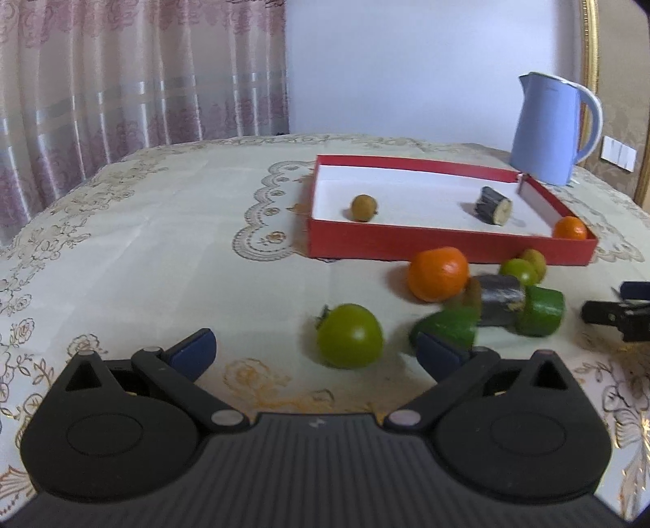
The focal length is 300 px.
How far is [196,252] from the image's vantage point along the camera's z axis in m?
0.257

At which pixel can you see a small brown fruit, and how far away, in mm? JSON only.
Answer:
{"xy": [363, 207], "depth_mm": 286}

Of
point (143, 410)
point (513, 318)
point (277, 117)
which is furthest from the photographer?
point (277, 117)

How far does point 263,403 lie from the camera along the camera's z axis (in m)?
0.140

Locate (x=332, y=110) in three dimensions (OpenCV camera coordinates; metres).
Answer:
(0.063, -0.643, 1.212)

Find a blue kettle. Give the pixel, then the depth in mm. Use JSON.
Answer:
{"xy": [549, 130], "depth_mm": 440}

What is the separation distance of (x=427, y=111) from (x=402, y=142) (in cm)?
60.5

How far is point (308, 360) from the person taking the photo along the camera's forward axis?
0.543 feet

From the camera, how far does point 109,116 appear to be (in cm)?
64.8

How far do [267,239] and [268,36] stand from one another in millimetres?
1249

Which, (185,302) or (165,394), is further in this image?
(185,302)

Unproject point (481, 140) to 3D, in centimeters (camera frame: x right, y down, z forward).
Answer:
(66.3, -47.5, 103.2)

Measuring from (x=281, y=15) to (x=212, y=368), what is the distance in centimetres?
143.2

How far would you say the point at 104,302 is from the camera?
19.6 centimetres

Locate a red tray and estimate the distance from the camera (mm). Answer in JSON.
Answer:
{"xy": [407, 246], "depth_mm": 236}

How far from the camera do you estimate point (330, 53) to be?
3.511 ft

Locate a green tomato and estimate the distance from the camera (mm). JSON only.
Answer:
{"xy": [349, 335], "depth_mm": 147}

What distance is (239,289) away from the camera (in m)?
0.217

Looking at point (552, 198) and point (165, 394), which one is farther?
point (552, 198)

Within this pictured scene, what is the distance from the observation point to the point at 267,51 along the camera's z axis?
109.4cm

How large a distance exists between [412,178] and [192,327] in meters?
0.329
